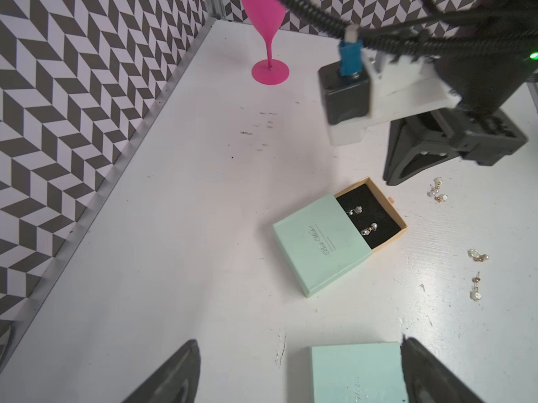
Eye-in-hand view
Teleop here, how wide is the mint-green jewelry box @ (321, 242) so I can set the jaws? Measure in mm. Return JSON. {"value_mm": 92}
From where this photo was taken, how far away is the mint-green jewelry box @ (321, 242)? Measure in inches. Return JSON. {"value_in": 11.1}
